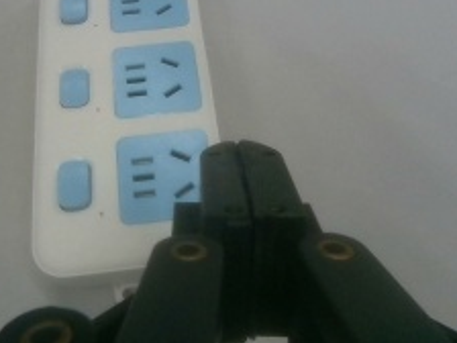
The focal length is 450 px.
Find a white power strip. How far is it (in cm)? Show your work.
Pixel: (127, 129)
Edge pixels: (38, 100), (213, 106)
Size in the image = √((213 - 38)² + (106 - 100)²) = 175 px
Real size ≈ 7.0 cm
Depth = focal length × real size / size in the image = 450 × 7.0 / 175 = 18.0 cm
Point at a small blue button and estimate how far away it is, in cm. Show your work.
Pixel: (72, 172)
Edge pixels: (74, 162), (74, 211)
Size in the image = 211 - 162 = 49 px
Real size ≈ 1.8 cm
Depth = focal length × real size / size in the image = 450 × 1.8 / 49 = 16.5 cm
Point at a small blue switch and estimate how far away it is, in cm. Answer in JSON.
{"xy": [76, 76], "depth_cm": 18.0}
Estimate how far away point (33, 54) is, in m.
0.221
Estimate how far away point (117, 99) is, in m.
0.175
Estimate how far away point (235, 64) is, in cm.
21.8
